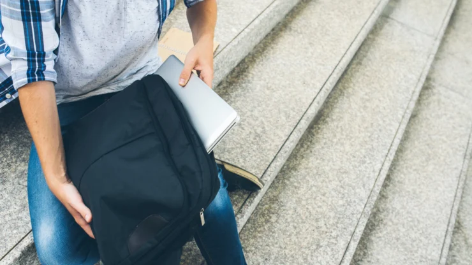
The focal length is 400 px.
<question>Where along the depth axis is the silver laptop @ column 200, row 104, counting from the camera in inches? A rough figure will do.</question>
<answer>About 47 inches.</answer>
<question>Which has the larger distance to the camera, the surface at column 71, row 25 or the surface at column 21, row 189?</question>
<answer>The surface at column 21, row 189.</answer>
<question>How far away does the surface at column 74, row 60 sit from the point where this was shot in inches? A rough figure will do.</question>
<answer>About 45 inches.</answer>
